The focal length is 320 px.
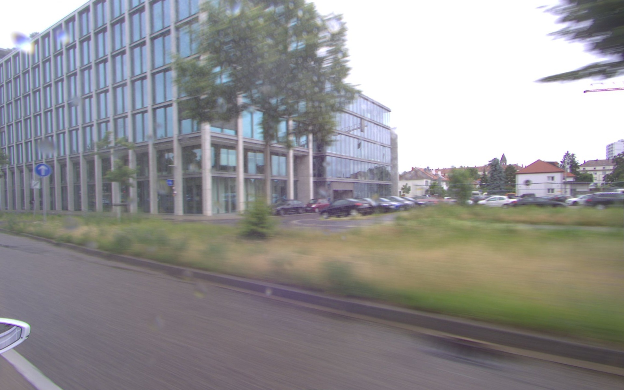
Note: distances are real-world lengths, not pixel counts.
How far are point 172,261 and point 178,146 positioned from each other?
26548 mm

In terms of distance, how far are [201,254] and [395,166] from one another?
204ft

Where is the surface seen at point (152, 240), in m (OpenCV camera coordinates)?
(-3.91, 0.92, 7.81)

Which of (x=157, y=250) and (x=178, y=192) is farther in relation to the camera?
(x=178, y=192)

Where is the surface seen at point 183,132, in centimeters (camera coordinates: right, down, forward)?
(-1268, -647, 3133)

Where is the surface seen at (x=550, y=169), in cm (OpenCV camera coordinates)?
(5316, -669, 7113)

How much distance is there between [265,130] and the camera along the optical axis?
41.3 feet

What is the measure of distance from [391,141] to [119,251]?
62.7 metres

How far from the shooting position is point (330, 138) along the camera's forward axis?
35.6ft

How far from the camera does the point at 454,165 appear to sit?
103 ft

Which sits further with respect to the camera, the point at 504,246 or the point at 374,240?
the point at 374,240

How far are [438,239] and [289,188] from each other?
29.5m

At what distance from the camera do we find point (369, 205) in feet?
74.5

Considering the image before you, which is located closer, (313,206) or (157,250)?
(157,250)

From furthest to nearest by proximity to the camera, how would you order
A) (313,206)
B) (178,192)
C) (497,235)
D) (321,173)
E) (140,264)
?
(321,173) → (313,206) → (178,192) → (497,235) → (140,264)

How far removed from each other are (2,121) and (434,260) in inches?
3055

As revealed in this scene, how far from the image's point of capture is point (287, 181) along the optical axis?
3835cm

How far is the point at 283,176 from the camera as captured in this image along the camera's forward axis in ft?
131

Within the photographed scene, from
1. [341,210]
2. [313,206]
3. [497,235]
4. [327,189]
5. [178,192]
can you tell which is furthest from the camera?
[327,189]

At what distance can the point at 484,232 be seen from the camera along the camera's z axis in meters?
10.2

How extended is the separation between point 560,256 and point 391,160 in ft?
200

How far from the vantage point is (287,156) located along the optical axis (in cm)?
3835

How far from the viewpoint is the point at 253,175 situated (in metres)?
35.8
